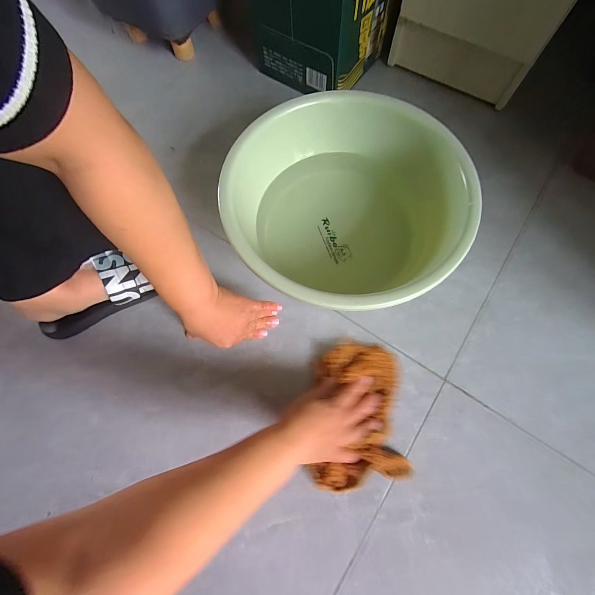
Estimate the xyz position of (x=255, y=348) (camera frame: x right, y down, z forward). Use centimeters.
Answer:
(-6.7, 8.2, 46.7)

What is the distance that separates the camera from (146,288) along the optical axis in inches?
18.59

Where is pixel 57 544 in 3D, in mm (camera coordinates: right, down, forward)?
(-155, 160, 189)

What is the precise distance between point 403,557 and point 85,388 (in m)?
0.517

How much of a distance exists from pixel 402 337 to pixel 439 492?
217 millimetres

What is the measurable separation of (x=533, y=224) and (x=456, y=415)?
1.275 feet

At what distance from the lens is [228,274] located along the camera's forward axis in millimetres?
505

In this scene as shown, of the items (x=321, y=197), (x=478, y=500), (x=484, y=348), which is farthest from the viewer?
(x=321, y=197)

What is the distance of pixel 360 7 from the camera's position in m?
0.521

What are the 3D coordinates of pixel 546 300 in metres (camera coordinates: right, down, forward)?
(0.416, 0.005, 0.488)

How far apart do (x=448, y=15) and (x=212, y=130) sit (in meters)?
0.567

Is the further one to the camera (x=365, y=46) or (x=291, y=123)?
(x=365, y=46)

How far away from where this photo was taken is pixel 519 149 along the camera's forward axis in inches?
23.15

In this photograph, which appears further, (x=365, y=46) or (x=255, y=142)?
(x=365, y=46)

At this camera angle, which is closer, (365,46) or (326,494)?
(326,494)

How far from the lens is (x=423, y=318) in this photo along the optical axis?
478mm

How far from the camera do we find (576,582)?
371 mm

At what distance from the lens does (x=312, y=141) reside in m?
0.501

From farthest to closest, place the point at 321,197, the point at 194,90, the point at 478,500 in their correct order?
1. the point at 194,90
2. the point at 321,197
3. the point at 478,500

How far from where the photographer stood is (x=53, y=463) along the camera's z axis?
1.364 feet

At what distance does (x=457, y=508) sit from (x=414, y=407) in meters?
0.136

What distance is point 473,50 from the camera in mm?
580

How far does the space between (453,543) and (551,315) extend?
375 millimetres
